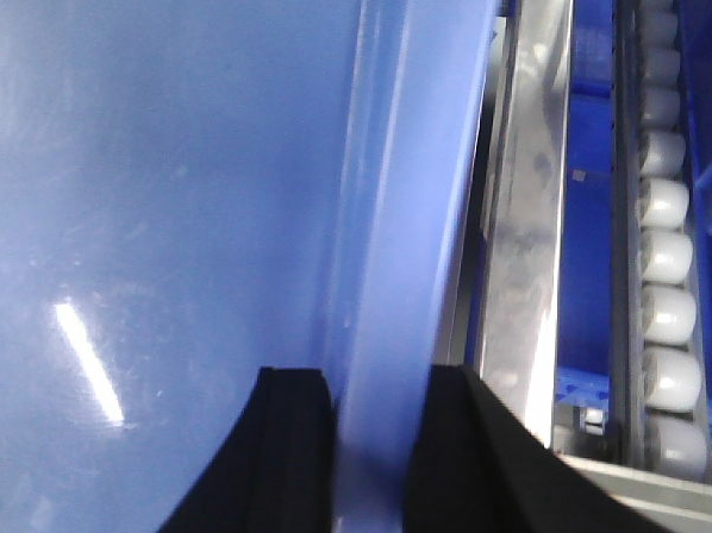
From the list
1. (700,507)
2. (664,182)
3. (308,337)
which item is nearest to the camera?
(308,337)

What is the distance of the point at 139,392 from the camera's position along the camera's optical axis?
17.5cm

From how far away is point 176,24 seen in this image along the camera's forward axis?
7.66 inches

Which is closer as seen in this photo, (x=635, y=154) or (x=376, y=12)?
(x=376, y=12)

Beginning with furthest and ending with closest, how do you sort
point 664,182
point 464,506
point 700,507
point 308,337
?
1. point 664,182
2. point 700,507
3. point 308,337
4. point 464,506

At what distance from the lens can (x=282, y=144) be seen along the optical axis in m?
0.189

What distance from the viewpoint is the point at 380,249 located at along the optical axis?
4.05 inches

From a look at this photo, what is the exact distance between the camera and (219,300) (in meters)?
0.179

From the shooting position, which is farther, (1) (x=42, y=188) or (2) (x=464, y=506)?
(1) (x=42, y=188)

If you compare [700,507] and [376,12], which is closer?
[376,12]

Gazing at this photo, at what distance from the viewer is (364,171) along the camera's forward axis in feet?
0.548

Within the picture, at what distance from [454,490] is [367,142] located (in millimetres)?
116

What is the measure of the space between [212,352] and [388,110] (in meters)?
0.102

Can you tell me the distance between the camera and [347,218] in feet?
0.575

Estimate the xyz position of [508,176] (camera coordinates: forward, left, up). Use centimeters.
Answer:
(30.7, -8.0, 4.7)

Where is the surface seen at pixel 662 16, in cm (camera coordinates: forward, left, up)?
(40.1, -21.1, 17.3)

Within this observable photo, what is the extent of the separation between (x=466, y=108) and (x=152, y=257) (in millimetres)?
117

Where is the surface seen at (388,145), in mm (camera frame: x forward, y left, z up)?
(104, -6, 22)

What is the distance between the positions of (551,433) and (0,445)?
0.209 meters

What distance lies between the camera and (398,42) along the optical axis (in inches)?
4.07

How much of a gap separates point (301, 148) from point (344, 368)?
10.5 centimetres

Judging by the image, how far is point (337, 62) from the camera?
7.43 inches

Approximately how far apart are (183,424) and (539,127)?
0.238 meters
